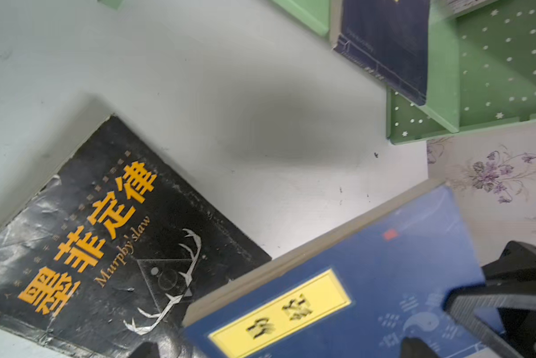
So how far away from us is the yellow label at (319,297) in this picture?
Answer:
19.6 centimetres
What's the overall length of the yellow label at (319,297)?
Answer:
9.3 centimetres
